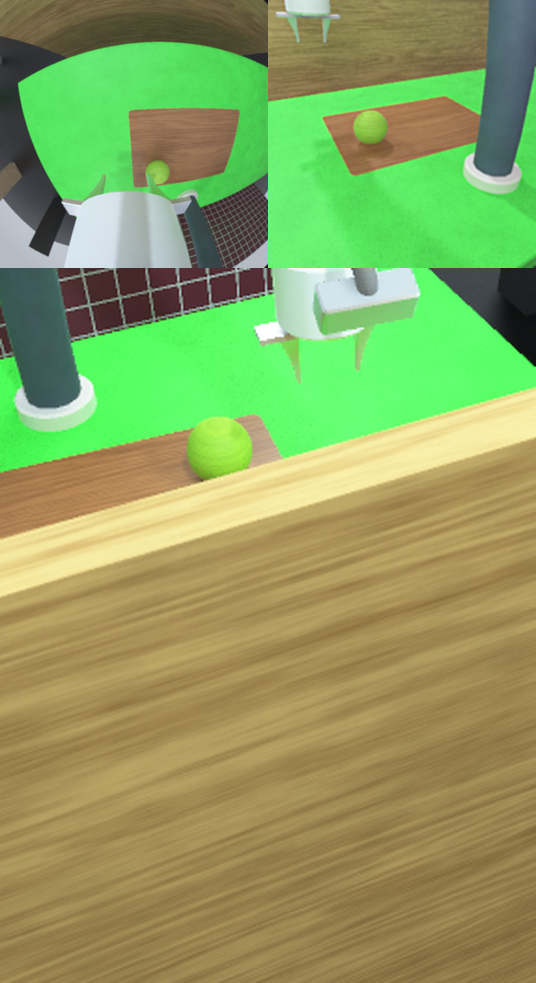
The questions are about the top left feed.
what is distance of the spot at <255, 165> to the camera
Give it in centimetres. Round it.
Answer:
Roughly 39 centimetres.
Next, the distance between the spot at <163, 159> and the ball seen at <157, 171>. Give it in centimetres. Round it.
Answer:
Looks like 6 centimetres.
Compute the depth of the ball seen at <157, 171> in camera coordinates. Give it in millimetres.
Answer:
About 278 millimetres.
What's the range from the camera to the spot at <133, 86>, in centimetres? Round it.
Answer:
Estimated at 26 centimetres.
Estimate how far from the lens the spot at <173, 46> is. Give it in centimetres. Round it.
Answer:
About 22 centimetres.
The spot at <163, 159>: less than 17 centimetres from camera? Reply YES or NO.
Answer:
NO
